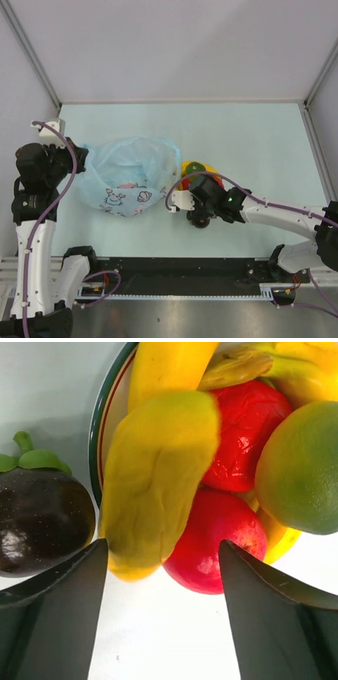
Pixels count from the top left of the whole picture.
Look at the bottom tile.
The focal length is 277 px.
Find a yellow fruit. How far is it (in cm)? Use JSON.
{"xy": [155, 469], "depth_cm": 12.5}
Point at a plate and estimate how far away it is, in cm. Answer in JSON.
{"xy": [100, 422], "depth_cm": 15.9}
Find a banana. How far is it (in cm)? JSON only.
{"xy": [169, 366], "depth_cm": 13.0}
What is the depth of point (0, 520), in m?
0.117
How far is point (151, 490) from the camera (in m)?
0.128
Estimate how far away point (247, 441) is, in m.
0.161
